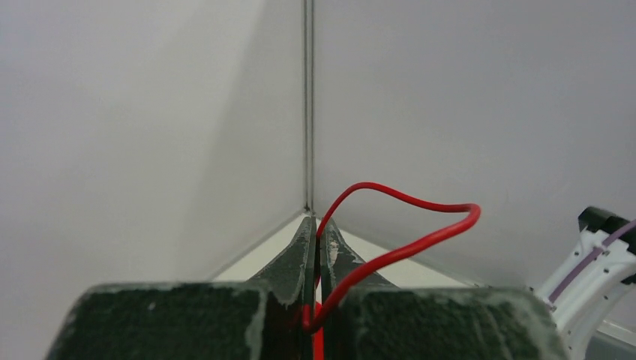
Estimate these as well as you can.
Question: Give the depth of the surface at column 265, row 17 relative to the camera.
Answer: about 31.8 inches

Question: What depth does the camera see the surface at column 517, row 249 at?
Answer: about 33.3 inches

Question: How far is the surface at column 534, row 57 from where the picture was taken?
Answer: about 26.4 inches

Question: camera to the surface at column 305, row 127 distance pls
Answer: about 42.3 inches

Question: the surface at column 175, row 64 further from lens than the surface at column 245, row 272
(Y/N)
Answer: N

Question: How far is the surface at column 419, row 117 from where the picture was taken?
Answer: about 33.8 inches

